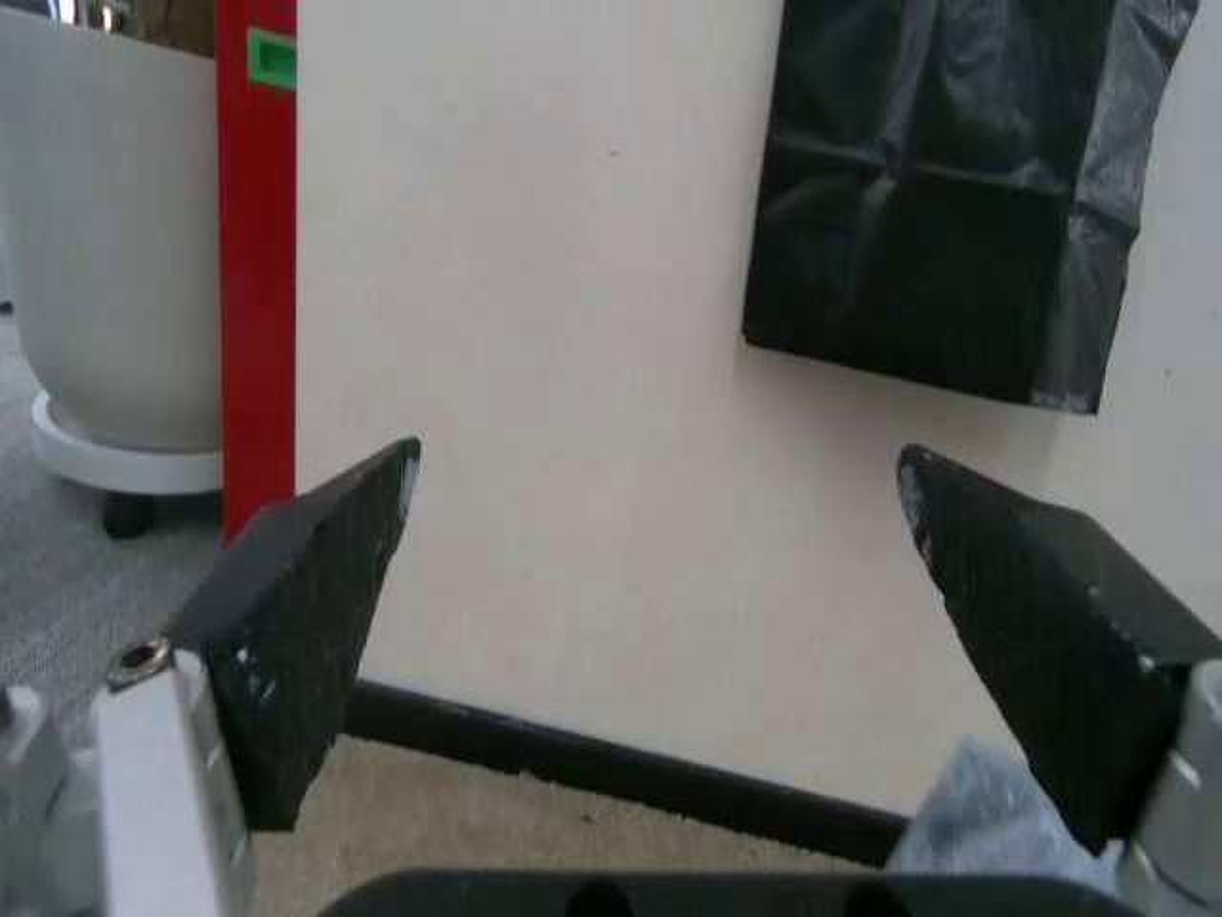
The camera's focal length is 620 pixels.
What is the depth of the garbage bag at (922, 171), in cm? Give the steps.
Actual span ≈ 27.7 cm
Endpoints: (769, 147), (1140, 207)
Apparent span = sqrt((1140 - 769)^2 + (207 - 147)^2) = 376 px
Distance = focal length * actual span / apparent span = 620 * 27.7 / 376 = 45.7 cm
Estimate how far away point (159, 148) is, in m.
0.73
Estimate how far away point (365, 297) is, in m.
0.57
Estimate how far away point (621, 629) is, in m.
0.64
